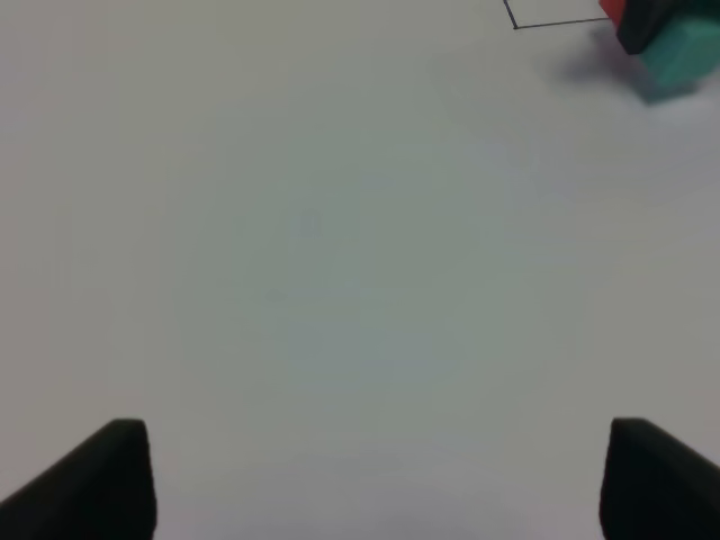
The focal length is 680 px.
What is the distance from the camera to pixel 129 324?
363 millimetres

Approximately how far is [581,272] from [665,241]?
5.4 cm

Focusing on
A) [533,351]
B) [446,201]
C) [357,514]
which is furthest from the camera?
[446,201]

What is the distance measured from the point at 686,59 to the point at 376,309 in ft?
0.79

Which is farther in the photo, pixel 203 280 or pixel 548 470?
pixel 203 280

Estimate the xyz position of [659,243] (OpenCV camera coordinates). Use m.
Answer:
(0.168, -0.014, 0.384)

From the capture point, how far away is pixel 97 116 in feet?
1.46

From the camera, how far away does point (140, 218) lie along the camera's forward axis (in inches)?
15.78

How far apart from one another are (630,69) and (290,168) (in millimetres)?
238

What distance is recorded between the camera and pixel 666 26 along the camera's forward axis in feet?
1.34

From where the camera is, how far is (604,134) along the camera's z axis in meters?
0.43

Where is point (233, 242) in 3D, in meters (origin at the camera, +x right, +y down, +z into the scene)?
(-0.072, -0.015, 0.390)

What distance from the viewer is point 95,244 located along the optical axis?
39.1cm

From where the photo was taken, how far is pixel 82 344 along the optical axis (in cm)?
35.7

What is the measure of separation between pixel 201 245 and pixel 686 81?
32.9 centimetres

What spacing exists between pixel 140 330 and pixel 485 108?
0.830ft

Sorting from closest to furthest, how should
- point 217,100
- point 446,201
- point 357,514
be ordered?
point 357,514
point 446,201
point 217,100

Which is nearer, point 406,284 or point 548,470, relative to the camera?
point 548,470

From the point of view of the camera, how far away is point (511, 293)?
369mm

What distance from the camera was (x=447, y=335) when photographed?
35.6 centimetres

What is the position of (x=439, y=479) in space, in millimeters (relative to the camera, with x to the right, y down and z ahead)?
(37, 97, 315)

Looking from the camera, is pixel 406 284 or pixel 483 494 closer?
pixel 483 494

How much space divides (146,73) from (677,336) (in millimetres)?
367
